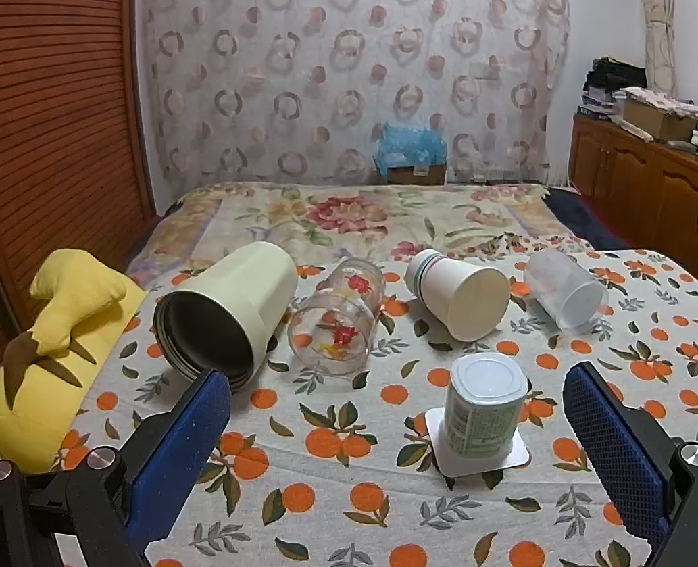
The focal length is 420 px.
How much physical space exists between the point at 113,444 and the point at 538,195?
5.112 ft

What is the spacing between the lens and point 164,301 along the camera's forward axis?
0.959 ft

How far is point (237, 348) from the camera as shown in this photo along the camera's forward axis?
0.346 meters

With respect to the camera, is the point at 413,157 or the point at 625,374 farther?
the point at 413,157

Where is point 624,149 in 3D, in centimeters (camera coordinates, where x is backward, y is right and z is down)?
(-162.3, 132.8, -64.3)

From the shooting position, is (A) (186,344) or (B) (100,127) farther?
(B) (100,127)

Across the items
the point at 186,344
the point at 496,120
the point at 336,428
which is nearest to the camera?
the point at 336,428

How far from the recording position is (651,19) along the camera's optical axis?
4.635 ft

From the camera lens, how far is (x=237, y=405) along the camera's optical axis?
306mm

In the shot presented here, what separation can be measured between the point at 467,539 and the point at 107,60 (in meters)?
1.327

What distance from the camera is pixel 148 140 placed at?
2088mm

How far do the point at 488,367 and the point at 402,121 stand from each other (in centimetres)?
207.2

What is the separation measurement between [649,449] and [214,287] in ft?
0.915

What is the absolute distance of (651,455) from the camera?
0.205 feet

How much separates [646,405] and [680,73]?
226.8 cm

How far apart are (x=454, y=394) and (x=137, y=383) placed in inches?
10.36

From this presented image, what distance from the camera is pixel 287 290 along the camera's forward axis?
0.372 m

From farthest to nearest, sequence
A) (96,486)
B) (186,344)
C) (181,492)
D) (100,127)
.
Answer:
(100,127) → (186,344) → (181,492) → (96,486)

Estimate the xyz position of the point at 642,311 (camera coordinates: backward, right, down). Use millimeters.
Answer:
(-370, 316, 36)

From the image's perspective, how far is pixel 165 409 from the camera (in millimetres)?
302

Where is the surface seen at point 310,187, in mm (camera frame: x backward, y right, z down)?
(-1534, -149, -358)

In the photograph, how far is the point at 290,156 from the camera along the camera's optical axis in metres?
2.180

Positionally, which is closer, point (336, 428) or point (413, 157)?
point (336, 428)
